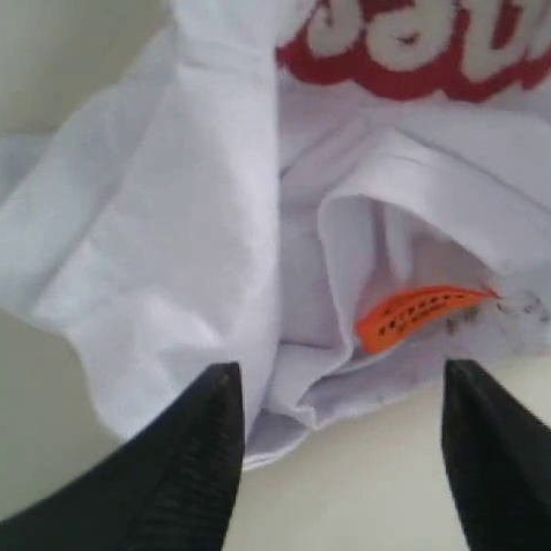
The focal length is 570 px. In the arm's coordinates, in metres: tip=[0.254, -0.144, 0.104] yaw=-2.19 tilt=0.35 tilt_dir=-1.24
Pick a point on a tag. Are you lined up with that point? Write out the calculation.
Tag: at (421, 313)
Going straight down, the gripper lands at: (282, 308)
Offset right in the picture ≈ 0.052 m
Offset up in the picture ≈ 0.001 m
Picture right, in the arm's axes = (cos(yaw), sin(yaw)) = (cos(-2.19), sin(-2.19)) = (-0.580, -0.814)
Picture up, in the arm's axes = (-sin(yaw), cos(yaw)) = (0.814, -0.580)
Move = offset right × picture right + offset up × picture up = 0.052 × (-0.580, -0.814) + 0.001 × (0.814, -0.580) = (-0.029, -0.043) m
New position = tip + move = (0.254, -0.144) + (-0.029, -0.043) = (0.225, -0.187) m
Length of the move = √((-0.029)² + (-0.043)²) = 0.052 m
Lined up (within 0.02 m)? 0.052 ≥ 0.02, so no
